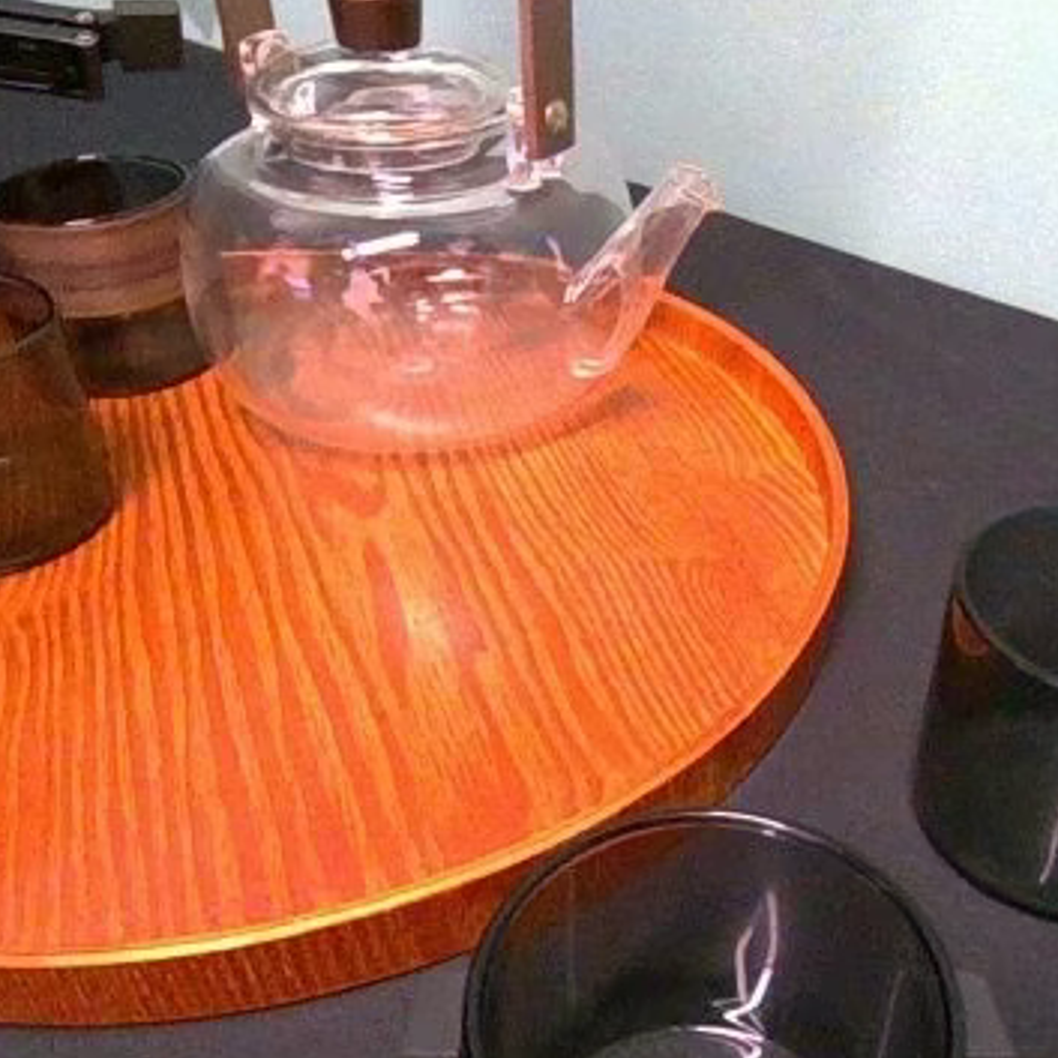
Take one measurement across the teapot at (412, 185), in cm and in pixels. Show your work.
True size ≈ 12.6 cm
Edge pixels: (330, 43), (551, 424)
Size in pixels = √((551 - 330)² + (424 - 43)²) = 440 px
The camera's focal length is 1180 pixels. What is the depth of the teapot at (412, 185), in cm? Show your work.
Depth = focal length × true size / size in pixels = 1180 × 12.6 / 440 = 33.8 cm
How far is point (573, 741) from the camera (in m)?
0.274
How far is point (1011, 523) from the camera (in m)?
0.249
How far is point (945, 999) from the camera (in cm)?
16.8
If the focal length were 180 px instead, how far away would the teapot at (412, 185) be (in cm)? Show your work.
Depth = focal length × true size / size in pixels = 180 × 12.6 / 440 = 5.2 cm
